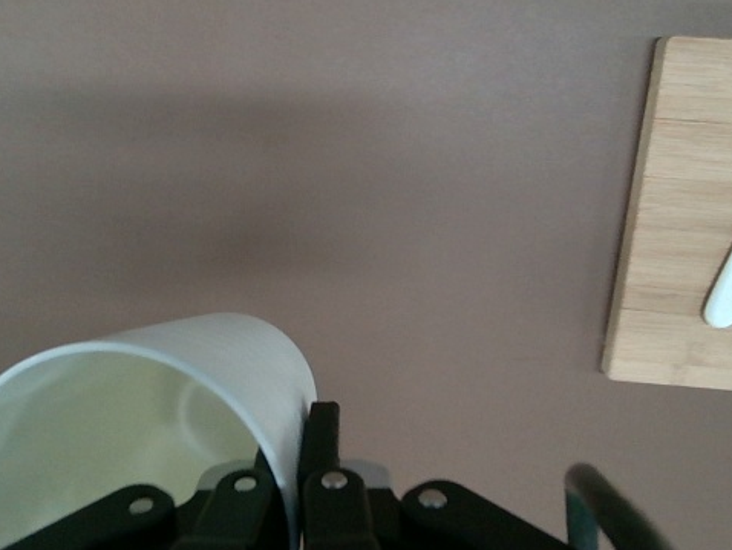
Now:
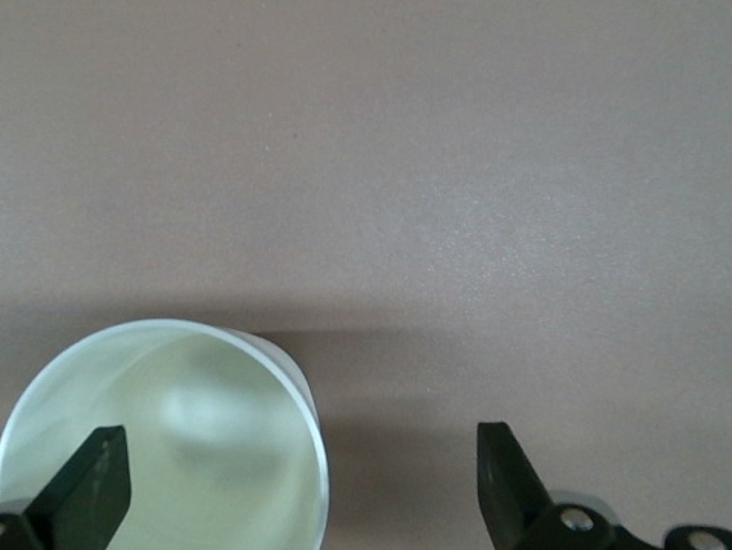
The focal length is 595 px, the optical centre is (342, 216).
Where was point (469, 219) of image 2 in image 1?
[400, 147]
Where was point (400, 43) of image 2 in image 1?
[371, 44]
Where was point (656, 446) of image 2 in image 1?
[481, 263]
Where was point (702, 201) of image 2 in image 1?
[524, 145]
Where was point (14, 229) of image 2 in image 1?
[157, 137]
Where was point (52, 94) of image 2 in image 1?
[173, 61]
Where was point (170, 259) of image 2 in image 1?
[242, 159]
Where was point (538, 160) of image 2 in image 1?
[441, 117]
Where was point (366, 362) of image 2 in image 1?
[342, 216]
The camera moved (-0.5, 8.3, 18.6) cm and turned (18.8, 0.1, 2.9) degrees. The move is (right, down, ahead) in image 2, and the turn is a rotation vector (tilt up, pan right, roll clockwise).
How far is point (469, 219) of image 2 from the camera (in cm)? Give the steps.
Same point in image 1: (400, 147)
Lens distortion: small
With the camera's turn undone = (400, 147) rotated by (-18.8, -0.1, -2.9) degrees = (401, 341)
Parallax in y = 341 - 219 = 122 px
Pixels from centre = 341 - 216 = 125 px
Depth = (focal length * move down - pixels from centre * move ahead) / parallax = (595 * 8.3 - 125 * 18.6) / 122 = (4938.5 - 2325) / 122 = 2613.5 / 122 = 21.4 cm
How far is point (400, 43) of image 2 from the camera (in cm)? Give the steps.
Same point in image 1: (371, 44)
Lens distortion: small
With the camera's turn undone = (371, 44) rotated by (-18.8, -0.1, -2.9) degrees = (365, 243)
Parallax in y = 243 - 43 = 200 px
Pixels from centre = 243 - 216 = 27 px
Depth = (focal length * move down - pixels from centre * move ahead) / parallax = (595 * 8.3 - 27 * 18.6) / 200 = (4938.5 - 502.2) / 200 = 4436.3 / 200 = 22.2 cm
